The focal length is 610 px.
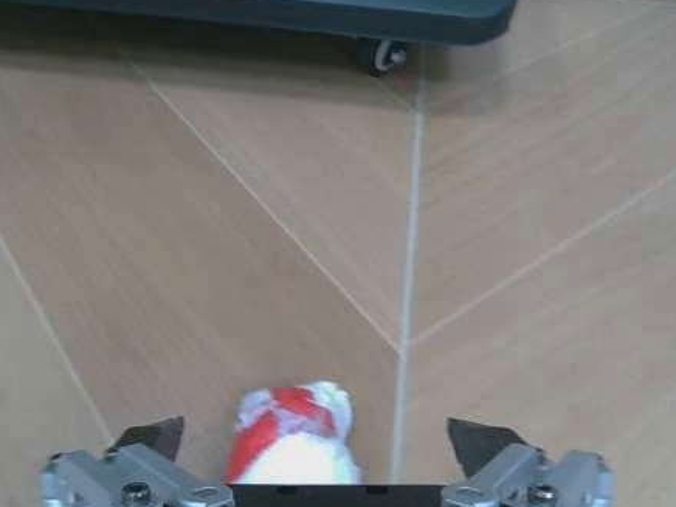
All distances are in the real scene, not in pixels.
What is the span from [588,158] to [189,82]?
0.913 ft

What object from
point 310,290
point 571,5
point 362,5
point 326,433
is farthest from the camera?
point 571,5

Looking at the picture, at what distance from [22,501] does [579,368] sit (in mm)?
270

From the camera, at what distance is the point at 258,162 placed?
0.391 m

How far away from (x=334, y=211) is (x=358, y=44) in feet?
0.502

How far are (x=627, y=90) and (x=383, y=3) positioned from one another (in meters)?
0.216

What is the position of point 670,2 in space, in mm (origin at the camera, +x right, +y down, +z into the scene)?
(284, -215, 561)

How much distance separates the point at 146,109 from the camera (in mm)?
416

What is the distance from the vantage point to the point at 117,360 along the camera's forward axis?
29.0 cm

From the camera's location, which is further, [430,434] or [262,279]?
[262,279]

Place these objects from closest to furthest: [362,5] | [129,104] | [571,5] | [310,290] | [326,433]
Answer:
[326,433]
[310,290]
[362,5]
[129,104]
[571,5]

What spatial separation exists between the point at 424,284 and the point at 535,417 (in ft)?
0.294

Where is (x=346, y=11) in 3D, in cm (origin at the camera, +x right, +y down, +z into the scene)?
(0.4, -14.3, 37.2)

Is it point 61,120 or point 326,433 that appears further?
point 61,120

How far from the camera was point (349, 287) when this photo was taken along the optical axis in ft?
1.093

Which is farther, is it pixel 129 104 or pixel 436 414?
pixel 129 104

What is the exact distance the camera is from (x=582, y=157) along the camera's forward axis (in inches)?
16.59

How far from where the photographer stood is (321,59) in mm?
467

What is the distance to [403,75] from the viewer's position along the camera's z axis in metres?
0.463

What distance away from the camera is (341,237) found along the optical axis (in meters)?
0.356

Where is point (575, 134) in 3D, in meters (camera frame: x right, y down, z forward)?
(0.162, -0.081, 0.437)

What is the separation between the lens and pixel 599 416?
299mm

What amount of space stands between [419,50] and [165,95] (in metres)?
0.197
